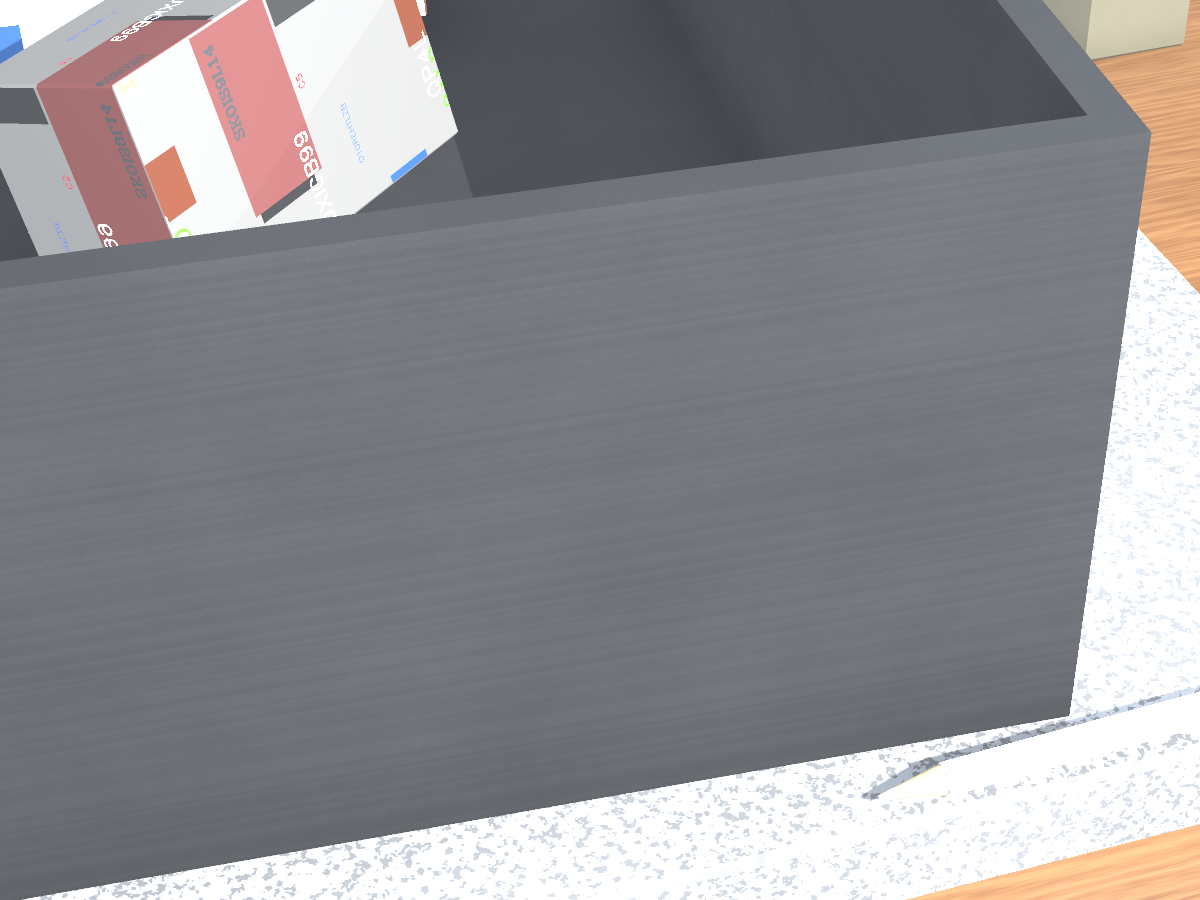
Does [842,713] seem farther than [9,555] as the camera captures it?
Yes

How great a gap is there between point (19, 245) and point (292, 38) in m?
0.159

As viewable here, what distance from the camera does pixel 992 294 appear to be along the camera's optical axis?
473 millimetres

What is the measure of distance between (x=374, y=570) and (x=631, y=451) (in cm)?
6.3

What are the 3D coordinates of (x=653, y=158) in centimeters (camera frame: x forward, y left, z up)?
(78.2, -1.9, 10.4)

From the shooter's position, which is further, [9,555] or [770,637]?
[770,637]

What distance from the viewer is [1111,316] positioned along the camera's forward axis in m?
0.483

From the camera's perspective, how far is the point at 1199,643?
58.0 centimetres

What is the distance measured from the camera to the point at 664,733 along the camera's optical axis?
0.534m

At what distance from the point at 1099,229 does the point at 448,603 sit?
16.5 cm

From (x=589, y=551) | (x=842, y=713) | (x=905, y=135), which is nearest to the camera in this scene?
(x=589, y=551)

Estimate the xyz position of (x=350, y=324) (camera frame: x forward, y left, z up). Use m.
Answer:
(0.444, 0.051, 0.025)

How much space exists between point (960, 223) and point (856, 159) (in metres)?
0.027

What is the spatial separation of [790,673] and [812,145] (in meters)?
0.217

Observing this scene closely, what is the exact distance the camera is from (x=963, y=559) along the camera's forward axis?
0.519m

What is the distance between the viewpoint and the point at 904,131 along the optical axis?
59.0cm

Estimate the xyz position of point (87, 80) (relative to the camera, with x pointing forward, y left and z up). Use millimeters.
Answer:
(601, 141, 101)

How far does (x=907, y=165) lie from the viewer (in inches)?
17.65

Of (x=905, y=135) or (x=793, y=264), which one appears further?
(x=905, y=135)

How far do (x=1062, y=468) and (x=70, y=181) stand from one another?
0.970 ft

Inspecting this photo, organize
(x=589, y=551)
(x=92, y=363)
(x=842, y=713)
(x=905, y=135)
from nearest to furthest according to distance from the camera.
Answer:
(x=92, y=363) < (x=589, y=551) < (x=842, y=713) < (x=905, y=135)

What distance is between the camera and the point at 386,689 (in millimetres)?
506

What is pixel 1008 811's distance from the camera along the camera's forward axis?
1.775 feet
